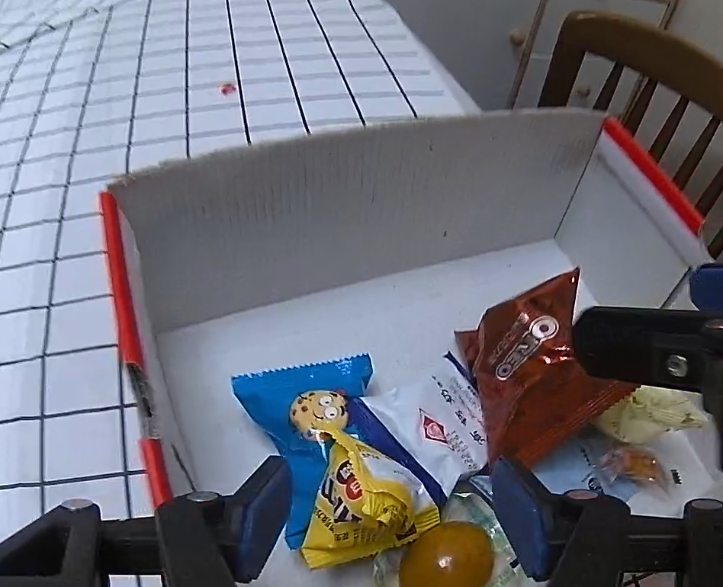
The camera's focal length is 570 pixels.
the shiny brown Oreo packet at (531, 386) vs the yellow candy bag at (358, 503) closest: the yellow candy bag
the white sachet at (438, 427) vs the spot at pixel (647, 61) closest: the white sachet at (438, 427)
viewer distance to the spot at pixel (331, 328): 32.4 cm
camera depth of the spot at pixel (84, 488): 25.0 cm
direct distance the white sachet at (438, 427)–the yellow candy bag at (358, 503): 6.9 cm
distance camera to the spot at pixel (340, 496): 20.7 cm
